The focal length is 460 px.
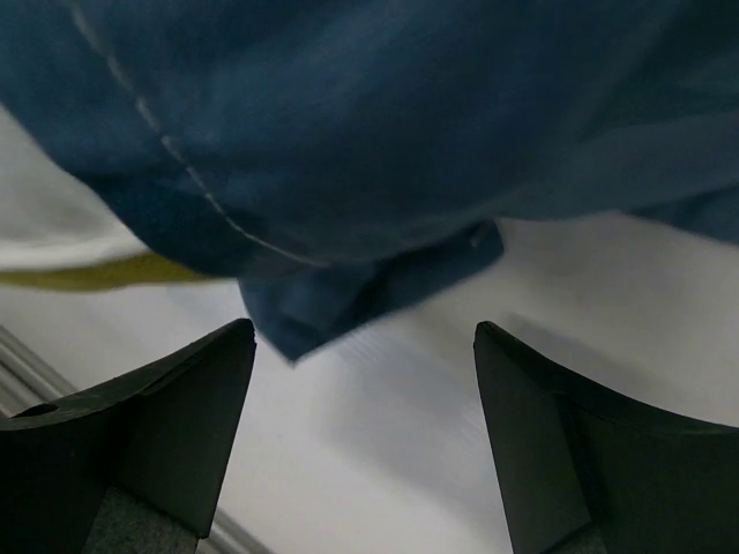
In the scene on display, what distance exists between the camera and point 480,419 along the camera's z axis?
0.189 m

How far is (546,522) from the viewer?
86 millimetres

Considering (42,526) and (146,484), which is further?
(146,484)

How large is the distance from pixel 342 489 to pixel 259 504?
5.0cm

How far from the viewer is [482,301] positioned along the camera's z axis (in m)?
0.181

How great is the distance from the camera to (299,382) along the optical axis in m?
0.212

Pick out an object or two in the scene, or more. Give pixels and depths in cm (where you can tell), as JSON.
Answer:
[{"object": "white worktop", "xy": [381, 462], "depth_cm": 20.6}, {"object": "big blue letter-printed fabric pillowcase", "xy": [346, 139]}]

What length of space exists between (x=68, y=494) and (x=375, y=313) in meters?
0.132

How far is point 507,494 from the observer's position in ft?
0.369

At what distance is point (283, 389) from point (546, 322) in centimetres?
12.3

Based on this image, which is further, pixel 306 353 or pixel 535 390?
pixel 306 353

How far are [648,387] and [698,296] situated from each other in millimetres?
38

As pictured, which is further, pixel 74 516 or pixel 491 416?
pixel 491 416

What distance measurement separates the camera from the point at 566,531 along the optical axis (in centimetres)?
7.7

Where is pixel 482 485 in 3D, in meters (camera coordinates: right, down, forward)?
(0.044, 0.091, 0.194)

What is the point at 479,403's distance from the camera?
0.188 m

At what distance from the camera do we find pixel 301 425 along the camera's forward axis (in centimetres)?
21.5

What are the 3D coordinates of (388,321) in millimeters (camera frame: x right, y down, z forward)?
(4, 20, 194)
